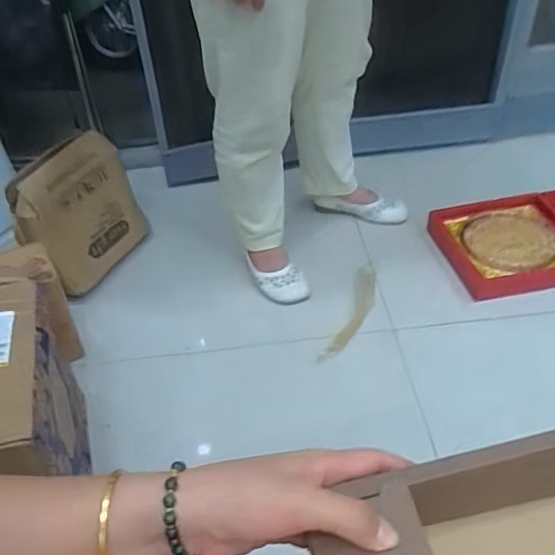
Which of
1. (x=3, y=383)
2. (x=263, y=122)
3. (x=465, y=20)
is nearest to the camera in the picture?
(x=3, y=383)

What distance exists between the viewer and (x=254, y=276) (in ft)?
4.507

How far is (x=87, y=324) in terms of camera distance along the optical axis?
1.355m

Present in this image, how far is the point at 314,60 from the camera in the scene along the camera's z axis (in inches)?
48.06

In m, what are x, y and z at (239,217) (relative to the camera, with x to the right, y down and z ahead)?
(-0.086, -0.133, 1.325)

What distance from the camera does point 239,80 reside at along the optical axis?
1.092 metres

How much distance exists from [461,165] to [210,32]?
107.2 centimetres

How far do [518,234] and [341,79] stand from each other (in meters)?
0.565

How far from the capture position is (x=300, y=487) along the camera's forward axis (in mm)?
335

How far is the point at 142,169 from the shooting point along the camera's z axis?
185.5 cm

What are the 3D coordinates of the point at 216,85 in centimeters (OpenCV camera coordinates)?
(-11.7, -35.8, 112.9)

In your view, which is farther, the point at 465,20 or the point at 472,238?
the point at 465,20

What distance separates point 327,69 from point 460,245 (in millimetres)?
519

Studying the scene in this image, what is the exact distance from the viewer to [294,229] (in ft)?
5.271

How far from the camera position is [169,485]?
335mm

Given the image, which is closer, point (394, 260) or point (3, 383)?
point (3, 383)

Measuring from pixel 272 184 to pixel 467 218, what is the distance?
0.549 m

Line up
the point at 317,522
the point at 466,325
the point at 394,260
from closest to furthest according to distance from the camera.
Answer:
1. the point at 317,522
2. the point at 466,325
3. the point at 394,260

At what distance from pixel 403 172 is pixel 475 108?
0.268 m

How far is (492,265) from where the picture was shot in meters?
1.369

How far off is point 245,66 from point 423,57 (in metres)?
1.222

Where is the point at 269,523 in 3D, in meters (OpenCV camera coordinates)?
(-0.005, 0.143, 0.326)

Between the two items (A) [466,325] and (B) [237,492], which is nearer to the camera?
(B) [237,492]
